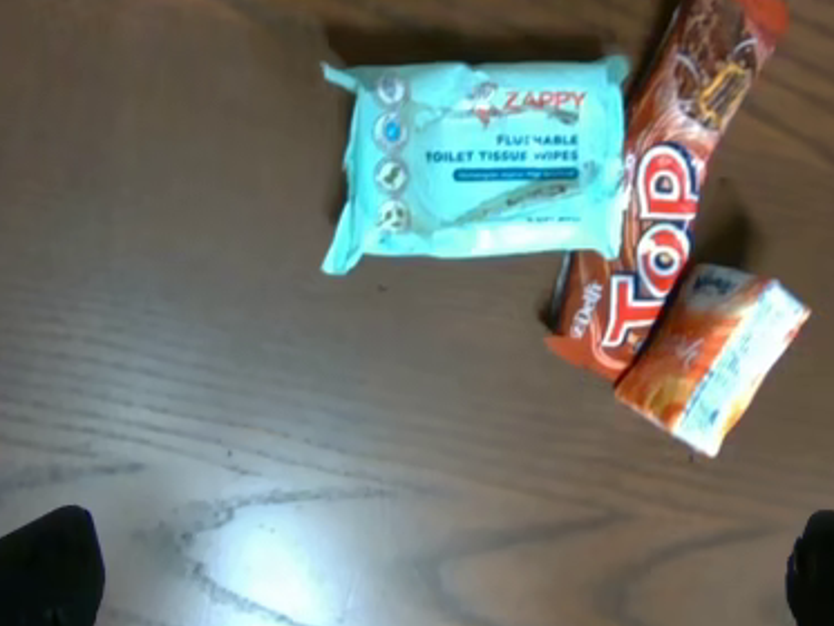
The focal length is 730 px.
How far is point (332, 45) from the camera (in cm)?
28.5
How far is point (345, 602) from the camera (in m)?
0.33
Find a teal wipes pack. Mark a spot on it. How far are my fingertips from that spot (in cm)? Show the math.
Where the fingertips would meet: pixel (435, 552), depth ≈ 9.5 cm
Teal wipes pack: pixel (484, 146), depth ≈ 27.4 cm
Ahead = object depth - fingertip depth = 27.4 - 9.5 = 17.9 cm
Right of the fingertips ≈ 1.7 cm
Down from the fingertips ≈ -9.0 cm
Straight-line distance = sqrt(ahead^2 + right^2 + down^2) = sqrt(17.9^2 + 1.7^2 + (-9.0)^2) = 20.1 cm
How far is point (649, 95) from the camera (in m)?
0.29
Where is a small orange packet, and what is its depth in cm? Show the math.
Pixel: (721, 336)
Edges: (661, 425), (759, 280)
Size in pixels = sqrt((759 - 661)^2 + (425 - 280)^2) = 175 px
Physical size ≈ 6.9 cm
Distance = focal length * physical size / size in pixels = 730 * 6.9 / 175 = 28.8 cm
